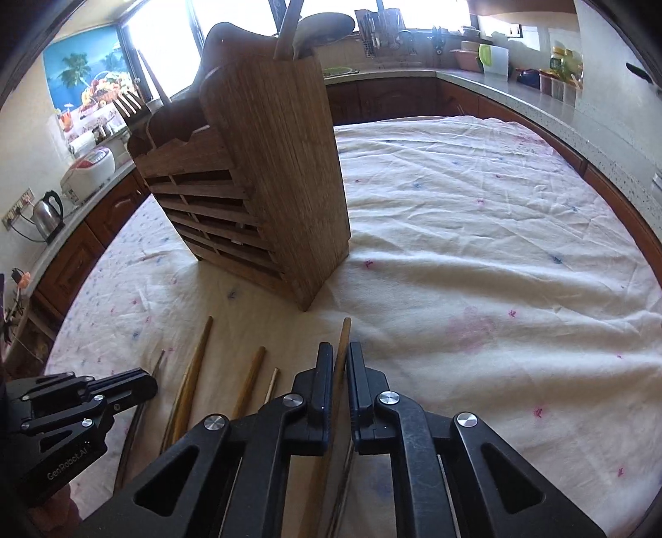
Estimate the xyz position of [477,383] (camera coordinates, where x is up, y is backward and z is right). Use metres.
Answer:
(-0.049, -0.106, 0.070)

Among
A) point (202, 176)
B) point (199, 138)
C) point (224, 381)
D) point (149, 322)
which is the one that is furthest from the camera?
point (149, 322)

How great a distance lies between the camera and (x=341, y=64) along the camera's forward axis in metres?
1.103

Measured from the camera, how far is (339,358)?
0.125 metres

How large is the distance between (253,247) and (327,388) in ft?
0.281

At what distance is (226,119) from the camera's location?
0.236 feet

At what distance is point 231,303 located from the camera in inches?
6.78

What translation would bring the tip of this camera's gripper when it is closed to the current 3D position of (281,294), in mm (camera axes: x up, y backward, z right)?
(30, -30, -36)

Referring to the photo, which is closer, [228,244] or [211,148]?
[211,148]

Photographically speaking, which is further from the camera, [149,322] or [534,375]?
[149,322]

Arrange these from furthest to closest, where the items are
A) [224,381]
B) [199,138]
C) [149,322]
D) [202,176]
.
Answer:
[149,322]
[224,381]
[202,176]
[199,138]

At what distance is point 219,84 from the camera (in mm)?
62

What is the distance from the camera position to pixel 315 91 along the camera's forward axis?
96mm

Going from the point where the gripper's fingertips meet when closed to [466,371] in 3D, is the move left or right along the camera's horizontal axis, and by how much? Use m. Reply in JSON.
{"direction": "right", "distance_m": 0.065}

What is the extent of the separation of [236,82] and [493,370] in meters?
0.171

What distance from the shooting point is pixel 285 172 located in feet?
0.344

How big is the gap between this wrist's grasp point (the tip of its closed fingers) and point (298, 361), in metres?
0.024

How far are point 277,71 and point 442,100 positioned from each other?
109.3cm

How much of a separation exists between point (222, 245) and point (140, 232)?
0.955 feet

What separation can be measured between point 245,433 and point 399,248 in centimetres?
14.8

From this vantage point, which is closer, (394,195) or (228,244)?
(228,244)

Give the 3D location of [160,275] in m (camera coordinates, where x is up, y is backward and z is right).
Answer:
(0.009, -0.216, -0.180)

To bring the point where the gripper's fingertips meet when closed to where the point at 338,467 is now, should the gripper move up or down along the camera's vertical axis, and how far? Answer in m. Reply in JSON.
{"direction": "down", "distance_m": 0.047}

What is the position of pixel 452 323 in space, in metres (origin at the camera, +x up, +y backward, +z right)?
(-0.022, -0.130, 0.064)

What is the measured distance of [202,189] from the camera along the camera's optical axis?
0.111 metres

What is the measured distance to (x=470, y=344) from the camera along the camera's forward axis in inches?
4.71

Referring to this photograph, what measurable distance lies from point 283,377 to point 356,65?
5.400ft
